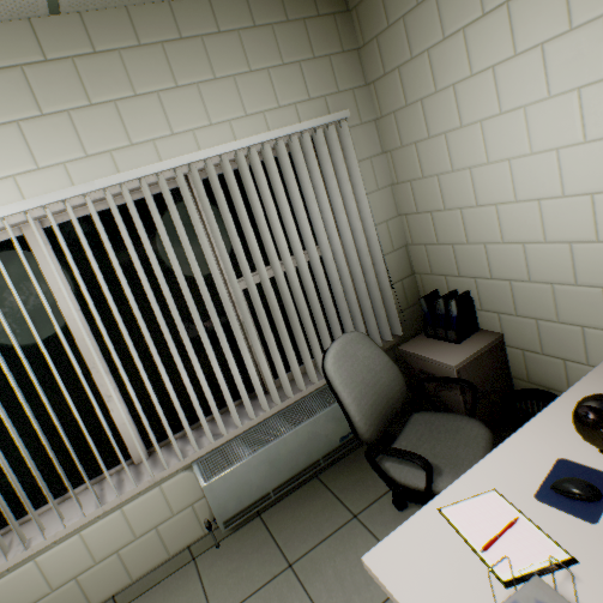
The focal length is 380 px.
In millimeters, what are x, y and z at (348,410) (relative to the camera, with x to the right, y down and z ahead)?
(232, 564, 2059)

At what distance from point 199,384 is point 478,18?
8.89ft

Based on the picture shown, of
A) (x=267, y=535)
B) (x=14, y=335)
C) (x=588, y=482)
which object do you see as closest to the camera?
(x=588, y=482)

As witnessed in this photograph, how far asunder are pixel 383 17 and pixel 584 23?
122 cm

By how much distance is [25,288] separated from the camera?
6.80 feet

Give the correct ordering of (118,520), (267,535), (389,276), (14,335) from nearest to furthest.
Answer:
(14,335), (118,520), (267,535), (389,276)

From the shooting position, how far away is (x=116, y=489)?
2275 mm

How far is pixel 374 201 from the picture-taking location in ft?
9.74

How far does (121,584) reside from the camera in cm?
239

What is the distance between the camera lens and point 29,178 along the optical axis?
1.87 meters

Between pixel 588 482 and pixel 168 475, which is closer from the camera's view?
pixel 588 482

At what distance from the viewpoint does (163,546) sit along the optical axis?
2491mm

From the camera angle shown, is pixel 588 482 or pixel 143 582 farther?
pixel 143 582

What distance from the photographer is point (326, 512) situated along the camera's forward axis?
266 cm

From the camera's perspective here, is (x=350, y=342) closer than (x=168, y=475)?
Yes

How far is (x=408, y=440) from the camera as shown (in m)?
2.23

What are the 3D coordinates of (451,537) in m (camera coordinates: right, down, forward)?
(0.48, 0.77, 1.34)

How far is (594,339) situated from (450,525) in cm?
154

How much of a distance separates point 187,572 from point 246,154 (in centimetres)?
273

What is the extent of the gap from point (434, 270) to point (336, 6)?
202 centimetres

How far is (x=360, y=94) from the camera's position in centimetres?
279

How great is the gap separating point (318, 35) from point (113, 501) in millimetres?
3246

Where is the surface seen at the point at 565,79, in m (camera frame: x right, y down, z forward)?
(1.22, -1.04, 1.86)
